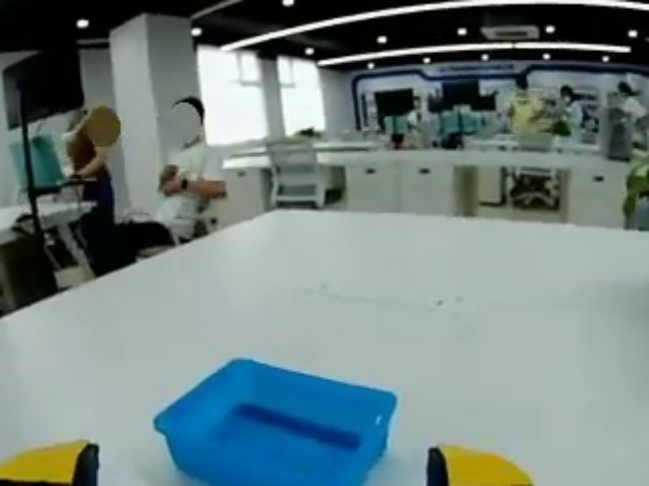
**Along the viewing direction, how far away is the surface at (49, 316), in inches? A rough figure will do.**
26 in

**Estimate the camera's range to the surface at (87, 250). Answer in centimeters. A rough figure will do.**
230 cm

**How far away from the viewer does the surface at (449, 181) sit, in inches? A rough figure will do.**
106 in

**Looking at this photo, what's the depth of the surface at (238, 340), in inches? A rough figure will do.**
21 in

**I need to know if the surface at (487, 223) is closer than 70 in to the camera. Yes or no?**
yes

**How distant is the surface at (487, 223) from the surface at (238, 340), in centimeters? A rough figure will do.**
66 cm

